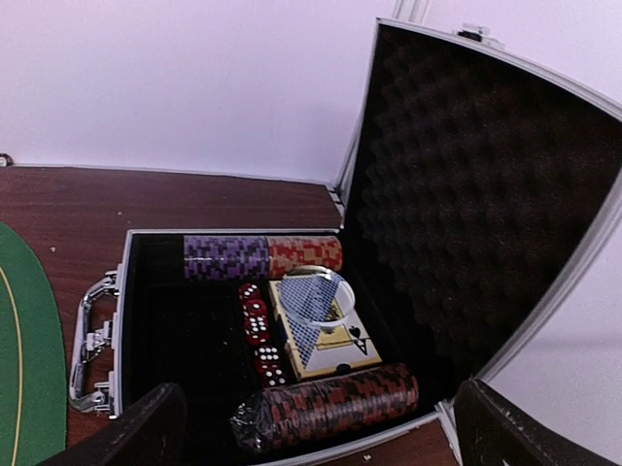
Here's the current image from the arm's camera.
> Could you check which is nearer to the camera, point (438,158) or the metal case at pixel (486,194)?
metal case at pixel (486,194)
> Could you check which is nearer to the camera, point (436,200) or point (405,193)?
point (436,200)
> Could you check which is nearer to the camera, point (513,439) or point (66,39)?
point (513,439)
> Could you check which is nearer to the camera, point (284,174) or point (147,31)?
point (147,31)
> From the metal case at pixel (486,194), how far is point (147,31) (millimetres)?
396
